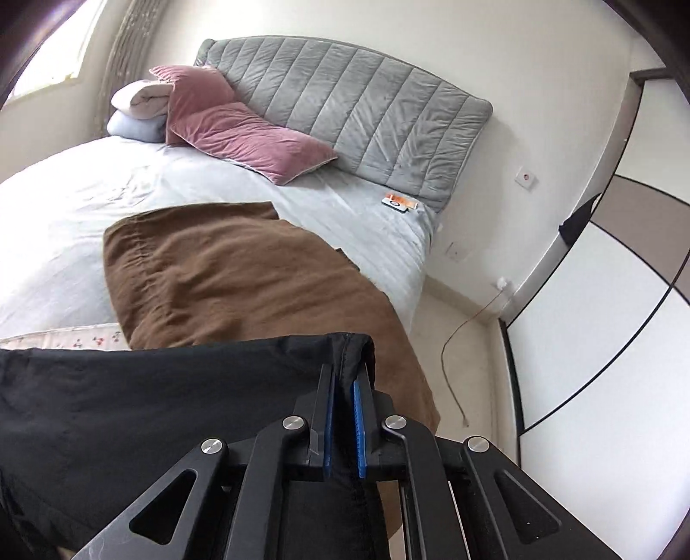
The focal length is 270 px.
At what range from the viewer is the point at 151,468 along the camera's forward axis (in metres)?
0.117

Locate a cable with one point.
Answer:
(463, 324)

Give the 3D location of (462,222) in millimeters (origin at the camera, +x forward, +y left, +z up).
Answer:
(1190, -565, 364)

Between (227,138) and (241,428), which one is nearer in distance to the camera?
(241,428)

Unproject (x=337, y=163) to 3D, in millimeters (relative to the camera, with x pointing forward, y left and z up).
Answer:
(1058, 41, 578)

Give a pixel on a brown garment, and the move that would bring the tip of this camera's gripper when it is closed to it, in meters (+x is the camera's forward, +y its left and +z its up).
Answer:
[242,276], offset (0.166, 0.123, 0.061)

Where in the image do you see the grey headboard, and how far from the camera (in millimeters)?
(367, 112), 923 millimeters

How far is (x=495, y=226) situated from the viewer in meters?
1.156

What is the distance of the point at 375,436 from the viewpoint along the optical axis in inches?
2.93

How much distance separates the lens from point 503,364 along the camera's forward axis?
3.891 ft

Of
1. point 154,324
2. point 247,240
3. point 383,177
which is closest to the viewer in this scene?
point 154,324

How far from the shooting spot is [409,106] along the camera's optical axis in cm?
87.9

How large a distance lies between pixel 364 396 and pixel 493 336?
5.059ft

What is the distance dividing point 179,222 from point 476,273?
1355 millimetres

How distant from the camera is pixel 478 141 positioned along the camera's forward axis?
96.0cm

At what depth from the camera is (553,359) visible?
88.5cm

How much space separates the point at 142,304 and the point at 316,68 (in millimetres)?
1206

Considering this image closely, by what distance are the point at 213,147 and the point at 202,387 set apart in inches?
39.10

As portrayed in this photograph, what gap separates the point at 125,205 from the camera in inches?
16.60

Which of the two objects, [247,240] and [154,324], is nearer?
[154,324]
